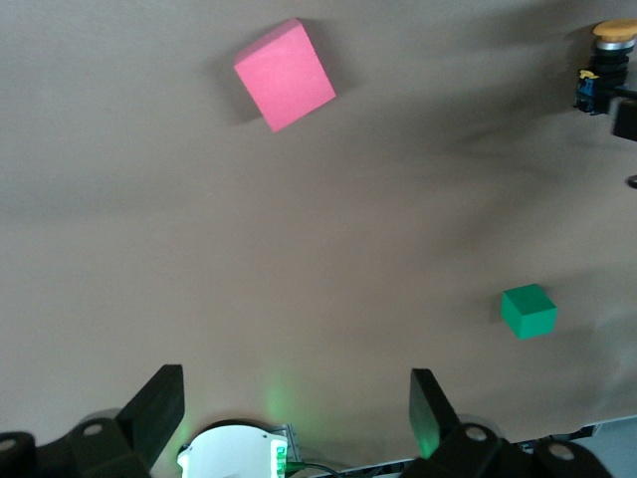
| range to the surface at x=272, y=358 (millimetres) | 563 |
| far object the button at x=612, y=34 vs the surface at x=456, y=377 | surface at x=456, y=377 |
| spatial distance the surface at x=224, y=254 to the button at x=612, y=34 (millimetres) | 438 |
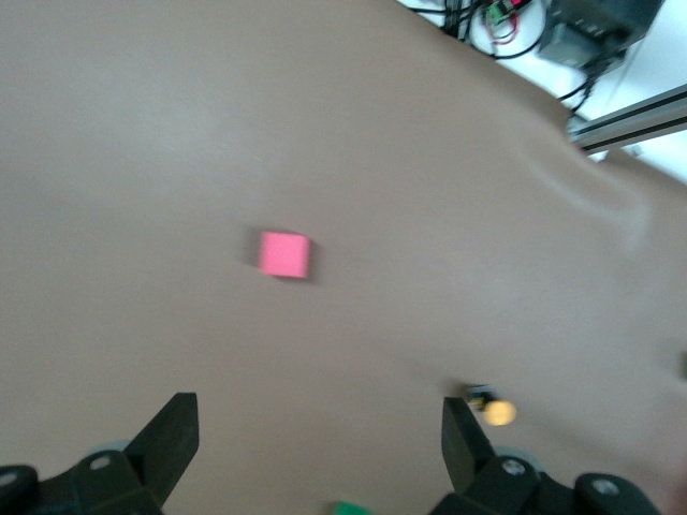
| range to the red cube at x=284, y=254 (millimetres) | 594 |
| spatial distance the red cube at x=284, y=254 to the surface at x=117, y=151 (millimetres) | 301 |
